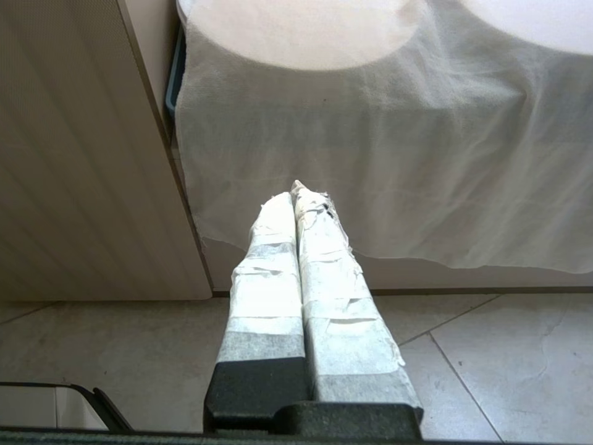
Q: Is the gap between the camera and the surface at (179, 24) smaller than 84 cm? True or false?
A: true
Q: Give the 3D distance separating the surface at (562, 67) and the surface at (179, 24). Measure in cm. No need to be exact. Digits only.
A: 35
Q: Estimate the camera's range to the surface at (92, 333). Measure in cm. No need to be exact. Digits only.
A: 67
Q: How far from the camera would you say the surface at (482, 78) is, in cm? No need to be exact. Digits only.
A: 38
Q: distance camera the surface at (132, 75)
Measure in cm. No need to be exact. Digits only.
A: 29
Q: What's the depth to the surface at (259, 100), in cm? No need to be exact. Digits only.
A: 34
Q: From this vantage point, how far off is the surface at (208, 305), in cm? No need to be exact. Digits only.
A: 71
